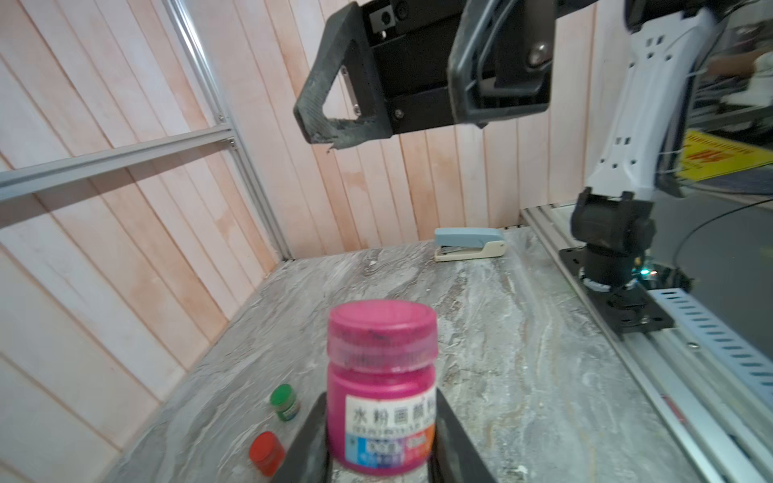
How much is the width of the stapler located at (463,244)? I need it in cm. Somewhere near 6.4 centimeters.
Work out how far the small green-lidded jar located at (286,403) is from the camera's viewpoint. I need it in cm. The small green-lidded jar located at (286,403) sits about 37.3 centimeters away.
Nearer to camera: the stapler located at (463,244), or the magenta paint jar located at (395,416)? The magenta paint jar sits closer.
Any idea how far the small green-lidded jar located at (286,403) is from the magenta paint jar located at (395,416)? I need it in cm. I get 37.3 centimeters.
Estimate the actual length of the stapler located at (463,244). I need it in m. I'd put the stapler located at (463,244) at 0.136 meters.
